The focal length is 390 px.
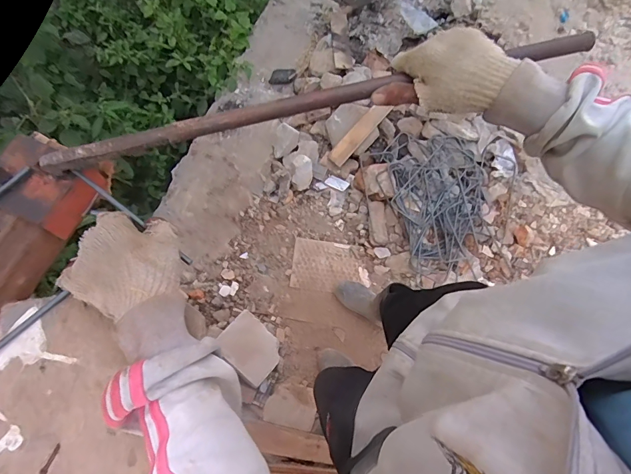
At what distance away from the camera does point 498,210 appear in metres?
1.52

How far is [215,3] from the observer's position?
2.01 metres

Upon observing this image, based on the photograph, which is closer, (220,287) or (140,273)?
(140,273)

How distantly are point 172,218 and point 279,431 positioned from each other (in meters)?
0.91

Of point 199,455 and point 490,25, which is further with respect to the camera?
point 490,25

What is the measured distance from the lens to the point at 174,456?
0.28 meters

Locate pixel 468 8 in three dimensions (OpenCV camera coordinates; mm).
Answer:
(757, -1128, 1901)

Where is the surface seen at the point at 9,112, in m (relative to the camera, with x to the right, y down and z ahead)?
(-1.073, -0.438, 1.351)

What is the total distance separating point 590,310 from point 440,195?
1.33 meters

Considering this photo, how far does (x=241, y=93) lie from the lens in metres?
1.74

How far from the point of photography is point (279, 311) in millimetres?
1352

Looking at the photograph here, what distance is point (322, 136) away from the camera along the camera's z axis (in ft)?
5.31

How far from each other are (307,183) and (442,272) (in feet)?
2.03

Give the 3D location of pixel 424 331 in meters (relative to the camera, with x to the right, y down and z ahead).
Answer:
(0.128, 0.110, 0.451)

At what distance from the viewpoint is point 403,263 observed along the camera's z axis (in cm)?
142.3

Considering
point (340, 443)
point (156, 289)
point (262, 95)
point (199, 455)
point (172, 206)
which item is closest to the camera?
point (199, 455)

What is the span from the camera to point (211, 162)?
5.049ft

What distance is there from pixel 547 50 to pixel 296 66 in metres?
1.48

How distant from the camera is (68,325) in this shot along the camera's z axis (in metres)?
0.38

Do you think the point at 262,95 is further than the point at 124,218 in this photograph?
Yes

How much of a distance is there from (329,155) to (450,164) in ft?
1.59

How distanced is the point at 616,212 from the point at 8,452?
63.2 cm

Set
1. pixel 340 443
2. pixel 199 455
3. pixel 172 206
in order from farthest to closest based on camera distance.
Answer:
pixel 172 206 > pixel 340 443 > pixel 199 455
